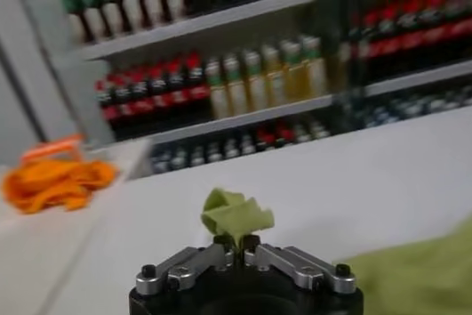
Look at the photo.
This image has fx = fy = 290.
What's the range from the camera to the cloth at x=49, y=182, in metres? About 0.670m
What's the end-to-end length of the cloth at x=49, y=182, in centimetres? About 24.3cm
